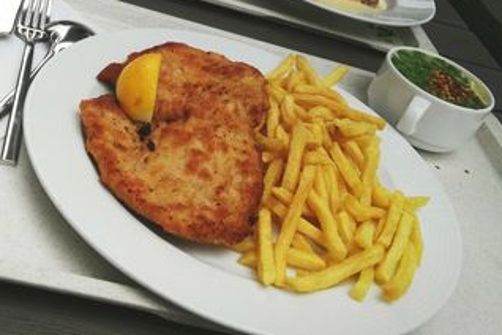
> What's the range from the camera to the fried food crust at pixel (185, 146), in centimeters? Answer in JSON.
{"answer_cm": 72.5}
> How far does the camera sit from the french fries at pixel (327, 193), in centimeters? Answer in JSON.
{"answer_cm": 74.0}
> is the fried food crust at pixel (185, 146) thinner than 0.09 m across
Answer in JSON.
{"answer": false}
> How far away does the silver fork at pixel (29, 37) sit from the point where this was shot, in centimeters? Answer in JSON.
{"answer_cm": 83.9}
